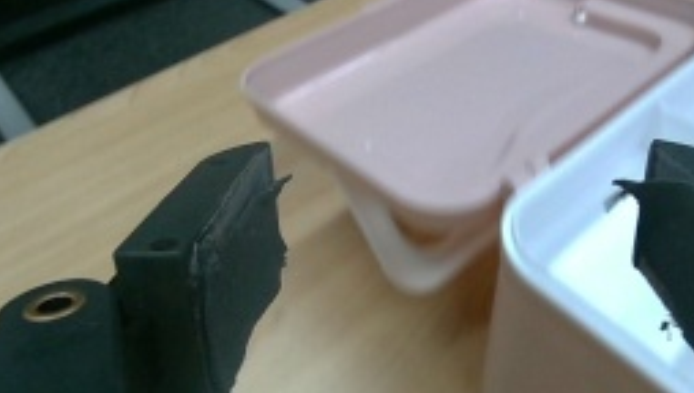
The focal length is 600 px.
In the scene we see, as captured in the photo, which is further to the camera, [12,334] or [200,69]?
[200,69]

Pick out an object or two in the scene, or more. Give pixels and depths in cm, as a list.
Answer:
- box (605, 375): 17.4 cm
- lid (457, 99): 30.1 cm

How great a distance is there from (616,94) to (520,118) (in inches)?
1.89

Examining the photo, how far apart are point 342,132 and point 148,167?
177 mm

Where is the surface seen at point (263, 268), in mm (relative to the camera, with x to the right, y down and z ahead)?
(-13, 12, 100)

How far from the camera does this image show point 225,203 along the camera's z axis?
0.087 m

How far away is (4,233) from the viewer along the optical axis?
1.257 feet

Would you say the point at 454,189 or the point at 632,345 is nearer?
the point at 632,345

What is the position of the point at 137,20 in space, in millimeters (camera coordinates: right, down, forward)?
(-592, -507, 1790)

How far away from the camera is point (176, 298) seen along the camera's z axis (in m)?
0.076

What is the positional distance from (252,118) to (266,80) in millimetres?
136

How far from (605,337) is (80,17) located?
193.7cm

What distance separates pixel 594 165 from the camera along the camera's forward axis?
0.727ft

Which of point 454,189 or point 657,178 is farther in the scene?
point 454,189

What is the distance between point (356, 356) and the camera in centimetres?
30.6

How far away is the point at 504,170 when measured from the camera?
0.247m

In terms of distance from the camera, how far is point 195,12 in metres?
1.805

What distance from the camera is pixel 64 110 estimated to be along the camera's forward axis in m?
1.537
